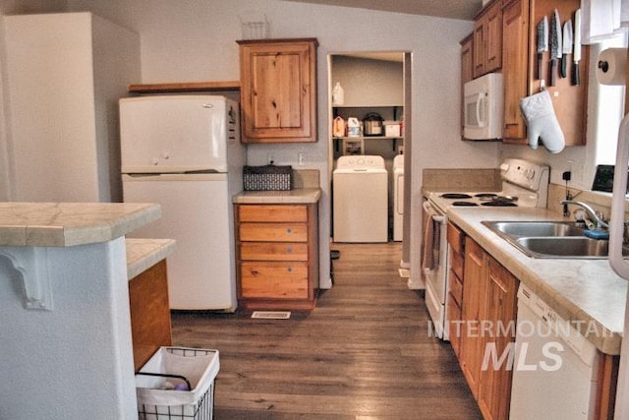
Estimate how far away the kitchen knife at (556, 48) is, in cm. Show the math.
Edge pixels: (557, 10), (554, 86)
Actual size across the view: about 37.0 cm
Size in the image = sqrt((557 - 554)^2 + (86 - 10)^2) = 76 px
Focal length: about 510 px
Depth = focal length * actual size / size in the image = 510 * 37.0 / 76 = 248.3 cm
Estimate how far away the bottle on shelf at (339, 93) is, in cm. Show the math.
Edge pixels: (338, 81), (338, 106)
Actual size across the view: about 30.6 cm
Size in the image = 106 - 81 = 25 px
Depth = focal length * actual size / size in the image = 510 * 30.6 / 25 = 624.2 cm
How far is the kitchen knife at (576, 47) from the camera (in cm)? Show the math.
Edge pixels: (578, 9), (575, 85)
Actual size across the view: about 37.1 cm
Size in the image = sqrt((578 - 575)^2 + (85 - 9)^2) = 76 px
Depth = focal length * actual size / size in the image = 510 * 37.1 / 76 = 249.0 cm
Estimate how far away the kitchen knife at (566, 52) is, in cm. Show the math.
Edge pixels: (568, 19), (564, 78)
Actual size across the view: about 28.3 cm
Size in the image = sqrt((568 - 564)^2 + (78 - 19)^2) = 59 px
Depth = focal length * actual size / size in the image = 510 * 28.3 / 59 = 244.6 cm
